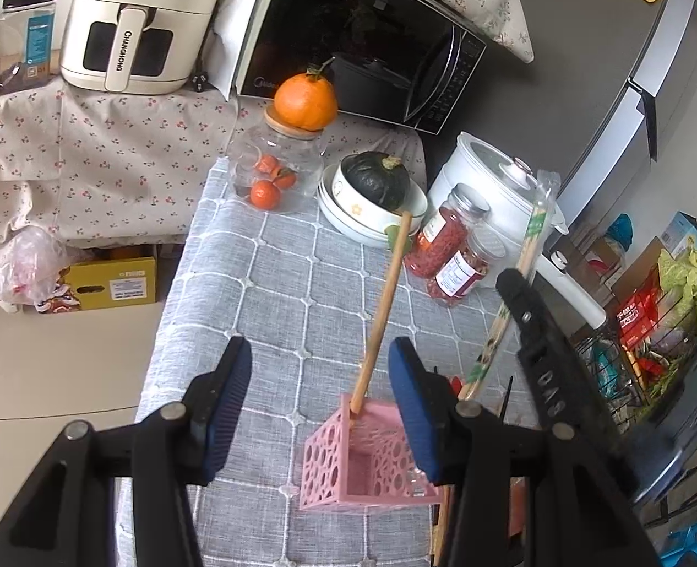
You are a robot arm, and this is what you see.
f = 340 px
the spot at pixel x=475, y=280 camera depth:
0.45 metres
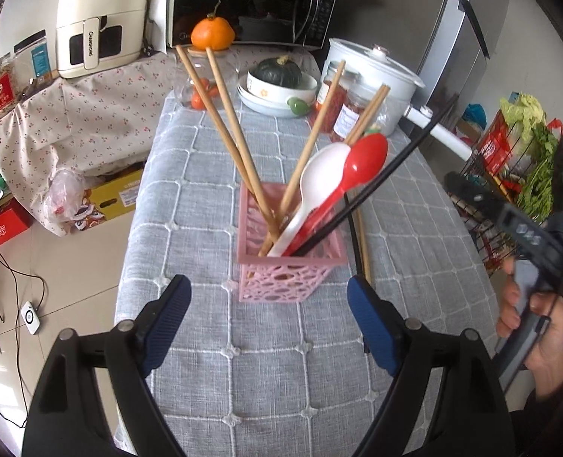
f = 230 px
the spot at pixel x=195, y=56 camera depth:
0.31 metres
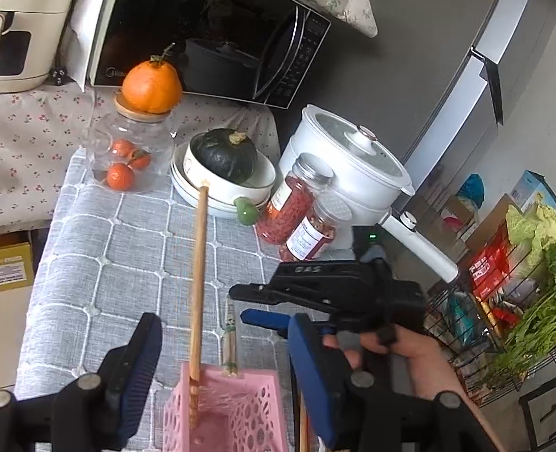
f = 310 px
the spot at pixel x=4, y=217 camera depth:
0.39 metres
